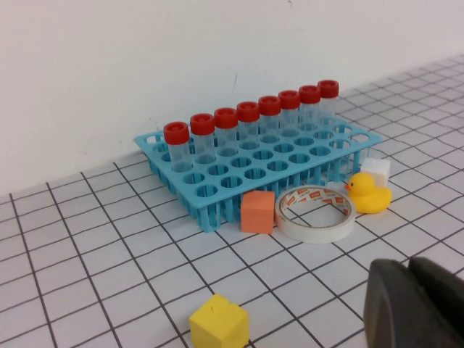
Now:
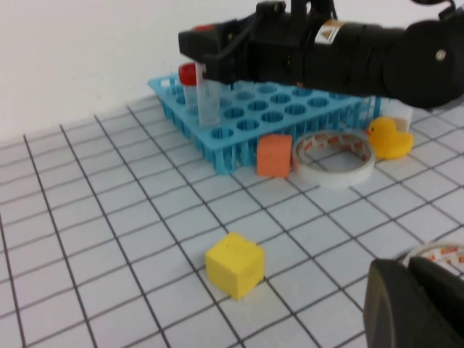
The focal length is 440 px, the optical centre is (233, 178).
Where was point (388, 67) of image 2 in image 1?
moved
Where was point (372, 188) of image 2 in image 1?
[354, 244]
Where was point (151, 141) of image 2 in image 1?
[137, 198]
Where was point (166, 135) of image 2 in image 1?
[152, 192]
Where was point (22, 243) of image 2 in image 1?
[5, 308]
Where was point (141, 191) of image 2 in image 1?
[126, 250]
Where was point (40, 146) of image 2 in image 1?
[26, 205]
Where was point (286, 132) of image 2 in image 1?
[269, 188]
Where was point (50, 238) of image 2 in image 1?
[33, 302]
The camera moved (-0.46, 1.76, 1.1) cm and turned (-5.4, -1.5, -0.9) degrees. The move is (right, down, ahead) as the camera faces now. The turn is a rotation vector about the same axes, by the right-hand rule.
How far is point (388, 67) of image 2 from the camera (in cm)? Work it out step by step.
In image 1: it moved, so can't triangulate
Estimated depth ≈ 33.5 cm
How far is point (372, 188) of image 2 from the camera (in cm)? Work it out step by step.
In image 1: (354, 244)
Lens distortion: small
With the camera's turn undone = (354, 244) rotated by (5.4, 1.5, 0.9) degrees = (365, 204)
Parallax in y = 204 - 188 = 16 px
Pixels from centre = 204 - 178 = 26 px
Depth = (focal length × move down - pixels from centre × move ahead) / parallax = (440 × 1.76 - 26 × 1.1) / 16 = (774.4 - 28.6) / 16 = 745.8 / 16 = 46.6 cm
